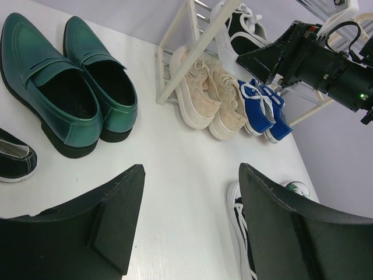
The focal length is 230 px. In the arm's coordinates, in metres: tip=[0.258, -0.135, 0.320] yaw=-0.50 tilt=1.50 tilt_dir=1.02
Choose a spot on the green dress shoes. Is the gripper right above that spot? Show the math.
Green dress shoes: at (69, 88)
Spot straight below the gripper: (91, 245)
Error right in the picture ≈ -0.109 m
Error up in the picture ≈ 0.218 m
Picture right, in the arm's axes = (cos(yaw), sin(yaw)) = (cos(-0.50), sin(-0.50)) = (0.878, -0.479)
Picture up, in the arm's axes = (-sin(yaw), cos(yaw)) = (0.479, 0.878)
Move = error right × picture right + error up × picture up = -0.109 × (0.878, -0.479) + 0.218 × (0.479, 0.878) = (0.009, 0.244) m
Goal = tip + move = (0.258, -0.135) + (0.009, 0.244) = (0.267, 0.109) m
Distance to move = √(0.009² + 0.244²) = 0.244 m
Lined up (within 0.02 m)? 0.244 ≥ 0.02, so no
